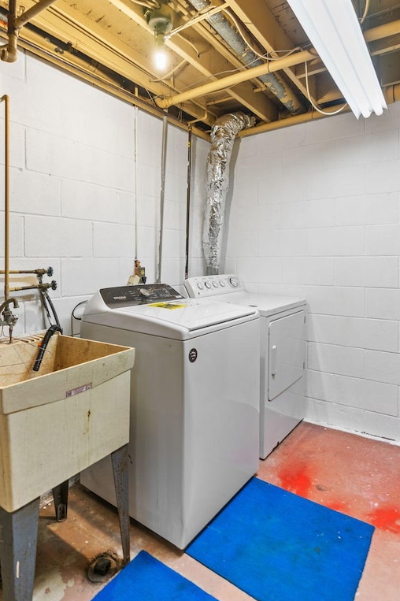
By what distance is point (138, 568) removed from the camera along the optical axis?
156 cm

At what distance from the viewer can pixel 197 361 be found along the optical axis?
1.58 meters

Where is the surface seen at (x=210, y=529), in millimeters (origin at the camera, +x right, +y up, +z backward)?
(52, -1117, -1792)

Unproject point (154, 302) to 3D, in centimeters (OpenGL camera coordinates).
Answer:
(-28, -1, -214)

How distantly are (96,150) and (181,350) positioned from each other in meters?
1.45

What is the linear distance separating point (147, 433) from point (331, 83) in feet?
8.90

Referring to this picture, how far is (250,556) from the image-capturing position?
5.39 feet

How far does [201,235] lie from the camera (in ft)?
10.2

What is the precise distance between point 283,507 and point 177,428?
33.6 inches

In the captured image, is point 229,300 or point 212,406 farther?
point 229,300

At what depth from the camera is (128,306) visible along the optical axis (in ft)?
6.39

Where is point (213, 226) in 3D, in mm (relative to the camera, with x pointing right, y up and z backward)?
(121, 662, -2962)

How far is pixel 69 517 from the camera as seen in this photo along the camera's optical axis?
1864mm

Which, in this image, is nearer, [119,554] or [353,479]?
[119,554]

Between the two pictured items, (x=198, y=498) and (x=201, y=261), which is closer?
(x=198, y=498)

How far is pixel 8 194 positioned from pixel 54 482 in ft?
4.31

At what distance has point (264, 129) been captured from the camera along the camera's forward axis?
2880mm

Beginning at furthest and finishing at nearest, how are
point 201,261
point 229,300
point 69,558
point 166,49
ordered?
point 201,261
point 229,300
point 166,49
point 69,558

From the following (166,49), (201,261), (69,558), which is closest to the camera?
(69,558)

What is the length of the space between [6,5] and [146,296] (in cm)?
168

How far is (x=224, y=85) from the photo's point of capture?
7.02 feet

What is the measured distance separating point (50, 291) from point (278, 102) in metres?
2.51

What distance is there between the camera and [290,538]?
1746 mm
